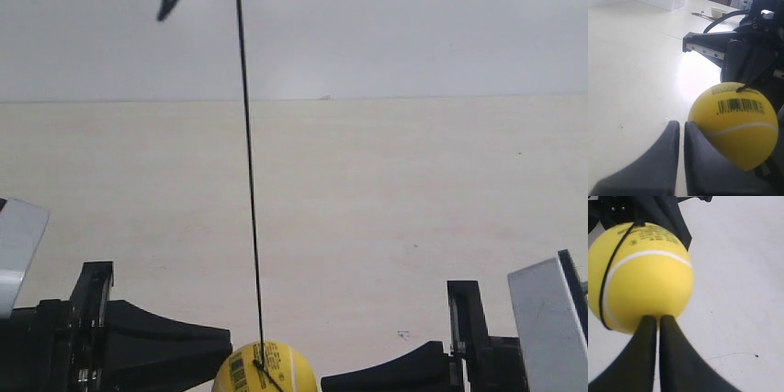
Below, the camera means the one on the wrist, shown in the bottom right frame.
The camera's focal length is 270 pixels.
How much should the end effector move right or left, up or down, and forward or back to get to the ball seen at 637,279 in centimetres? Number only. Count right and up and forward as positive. -1.0, 2.4, 0.4
